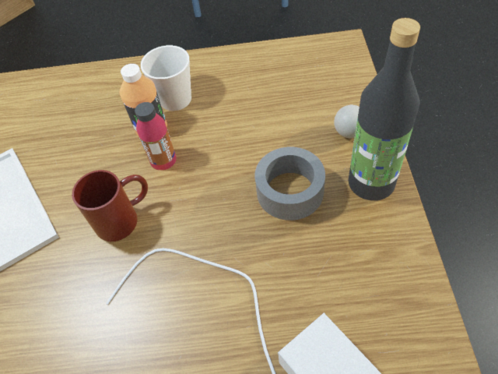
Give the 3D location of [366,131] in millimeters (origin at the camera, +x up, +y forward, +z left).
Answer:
(75, 651, -159)

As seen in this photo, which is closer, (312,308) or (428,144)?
(312,308)

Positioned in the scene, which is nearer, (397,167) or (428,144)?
(397,167)

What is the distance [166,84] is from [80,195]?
25.1 cm

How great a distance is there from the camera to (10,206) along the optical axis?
2.670ft

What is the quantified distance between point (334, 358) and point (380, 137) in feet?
0.946

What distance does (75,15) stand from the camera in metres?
2.169

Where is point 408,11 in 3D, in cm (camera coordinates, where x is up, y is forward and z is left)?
(72.8, 199.5, -66.3)

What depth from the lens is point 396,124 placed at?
617 mm

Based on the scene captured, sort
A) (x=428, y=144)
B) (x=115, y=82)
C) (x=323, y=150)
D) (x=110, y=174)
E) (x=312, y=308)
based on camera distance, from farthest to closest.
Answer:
(x=428, y=144) → (x=115, y=82) → (x=323, y=150) → (x=110, y=174) → (x=312, y=308)

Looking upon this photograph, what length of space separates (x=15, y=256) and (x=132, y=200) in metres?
0.197

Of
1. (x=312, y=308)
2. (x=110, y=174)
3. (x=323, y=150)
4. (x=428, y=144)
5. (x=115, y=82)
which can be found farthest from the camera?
(x=428, y=144)

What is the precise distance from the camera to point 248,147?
2.782ft

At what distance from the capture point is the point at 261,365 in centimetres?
63.5

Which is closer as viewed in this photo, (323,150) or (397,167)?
(397,167)

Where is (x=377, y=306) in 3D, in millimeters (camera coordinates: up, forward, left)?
(-166, 668, -179)

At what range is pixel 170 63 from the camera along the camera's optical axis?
90.4 centimetres

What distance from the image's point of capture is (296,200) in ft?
2.363

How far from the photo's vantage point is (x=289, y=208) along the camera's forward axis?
0.729 meters

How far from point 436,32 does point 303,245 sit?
59.88 inches

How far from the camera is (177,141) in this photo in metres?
0.870

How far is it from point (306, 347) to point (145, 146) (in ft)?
1.328

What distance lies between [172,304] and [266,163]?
25.9 centimetres
